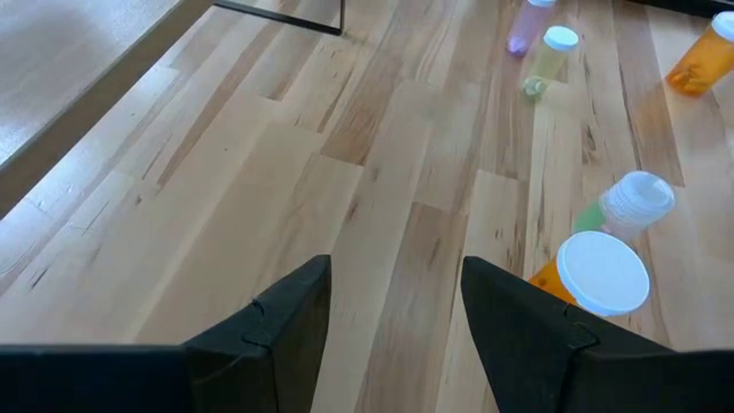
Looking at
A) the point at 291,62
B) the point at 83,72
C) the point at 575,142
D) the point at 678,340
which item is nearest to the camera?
the point at 83,72

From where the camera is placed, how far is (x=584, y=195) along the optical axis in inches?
11.71

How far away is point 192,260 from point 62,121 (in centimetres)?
14.3

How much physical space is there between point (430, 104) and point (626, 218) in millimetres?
182

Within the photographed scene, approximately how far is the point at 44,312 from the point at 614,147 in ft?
1.451

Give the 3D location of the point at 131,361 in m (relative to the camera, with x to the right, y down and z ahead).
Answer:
(-0.022, 0.014, 0.034)

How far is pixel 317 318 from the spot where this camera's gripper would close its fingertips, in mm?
34

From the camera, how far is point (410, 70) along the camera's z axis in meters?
0.362

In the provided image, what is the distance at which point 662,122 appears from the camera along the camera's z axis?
1.157 ft

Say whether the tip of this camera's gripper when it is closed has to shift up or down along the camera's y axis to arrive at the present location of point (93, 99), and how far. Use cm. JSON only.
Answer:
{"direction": "up", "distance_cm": 5.6}

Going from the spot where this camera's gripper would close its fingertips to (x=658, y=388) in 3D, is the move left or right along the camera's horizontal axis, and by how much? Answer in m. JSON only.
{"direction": "right", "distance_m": 0.025}

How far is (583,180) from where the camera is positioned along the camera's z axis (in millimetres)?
306

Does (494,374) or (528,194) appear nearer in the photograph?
(494,374)

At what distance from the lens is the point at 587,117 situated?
34.7 centimetres

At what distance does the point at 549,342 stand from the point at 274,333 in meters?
0.048

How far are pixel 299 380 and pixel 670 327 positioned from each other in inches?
10.95

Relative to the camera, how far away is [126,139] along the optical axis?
0.290m

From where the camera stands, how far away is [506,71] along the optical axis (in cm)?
37.4

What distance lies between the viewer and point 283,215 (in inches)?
10.48

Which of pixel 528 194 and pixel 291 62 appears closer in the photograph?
pixel 528 194

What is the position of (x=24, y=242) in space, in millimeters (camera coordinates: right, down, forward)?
(-224, 21, 239)

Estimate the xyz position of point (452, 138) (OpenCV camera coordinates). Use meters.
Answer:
(0.071, -0.061, 0.319)

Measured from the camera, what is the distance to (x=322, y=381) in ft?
0.692

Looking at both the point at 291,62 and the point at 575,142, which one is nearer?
the point at 575,142

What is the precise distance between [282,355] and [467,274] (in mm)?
59

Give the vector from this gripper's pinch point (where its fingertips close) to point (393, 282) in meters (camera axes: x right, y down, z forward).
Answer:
(0.006, 0.029, 0.136)

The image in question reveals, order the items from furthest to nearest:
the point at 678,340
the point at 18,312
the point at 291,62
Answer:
1. the point at 291,62
2. the point at 678,340
3. the point at 18,312
